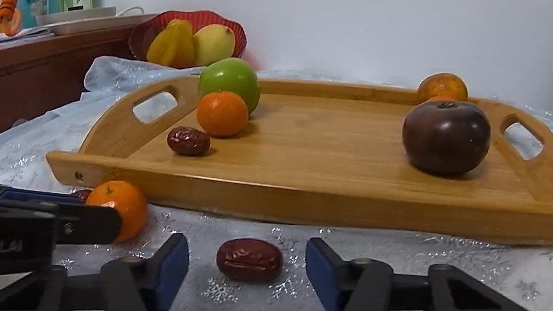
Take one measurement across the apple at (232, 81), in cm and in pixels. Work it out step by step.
Real span ~ 5.5 cm
Edge pixels: (203, 70), (259, 91)
Span in pixels = sqrt((259 - 203)**2 + (91 - 70)**2) = 60 px
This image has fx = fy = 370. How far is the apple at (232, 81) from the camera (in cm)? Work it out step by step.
Distance from the camera = focal length * real span / span in pixels = 370 * 5.5 / 60 = 33.9 cm
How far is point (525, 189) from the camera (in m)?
0.198
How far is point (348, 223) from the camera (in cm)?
18.3
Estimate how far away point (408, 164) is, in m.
0.242
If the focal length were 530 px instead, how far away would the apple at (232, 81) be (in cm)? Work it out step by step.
Distance from the camera = focal length * real span / span in pixels = 530 * 5.5 / 60 = 48.6 cm
